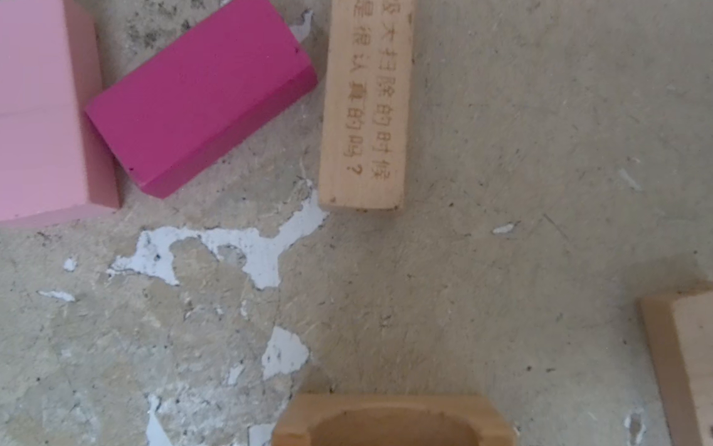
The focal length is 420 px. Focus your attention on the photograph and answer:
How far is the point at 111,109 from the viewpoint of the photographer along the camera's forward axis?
0.126 metres

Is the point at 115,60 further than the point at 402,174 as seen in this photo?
Yes

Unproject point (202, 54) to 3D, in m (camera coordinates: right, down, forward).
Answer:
(-0.044, -0.045, 0.126)

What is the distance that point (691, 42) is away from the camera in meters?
0.136

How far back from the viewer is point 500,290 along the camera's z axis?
0.130m

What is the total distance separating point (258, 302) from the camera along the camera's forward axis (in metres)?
0.133

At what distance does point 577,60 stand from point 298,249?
10.8 centimetres

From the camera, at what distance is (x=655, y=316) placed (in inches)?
4.81

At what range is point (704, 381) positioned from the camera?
0.113m

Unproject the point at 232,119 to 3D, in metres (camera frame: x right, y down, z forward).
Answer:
(-0.035, -0.027, 0.125)

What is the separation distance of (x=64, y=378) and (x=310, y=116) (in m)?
0.106

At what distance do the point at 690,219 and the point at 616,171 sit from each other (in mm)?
28

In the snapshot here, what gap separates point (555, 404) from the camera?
0.414ft

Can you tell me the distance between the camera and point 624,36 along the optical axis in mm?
138

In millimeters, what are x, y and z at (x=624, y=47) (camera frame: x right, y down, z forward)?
(89, -54, 137)

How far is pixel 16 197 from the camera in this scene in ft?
0.408

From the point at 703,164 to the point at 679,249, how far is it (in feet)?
0.091

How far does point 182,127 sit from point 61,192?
0.121ft
